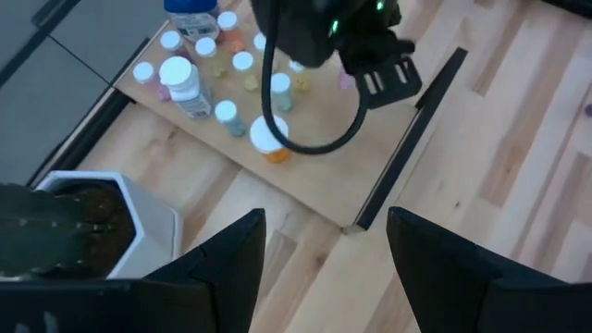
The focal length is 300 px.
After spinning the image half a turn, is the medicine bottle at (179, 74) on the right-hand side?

Yes

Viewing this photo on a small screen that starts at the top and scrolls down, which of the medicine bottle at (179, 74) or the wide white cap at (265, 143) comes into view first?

The medicine bottle

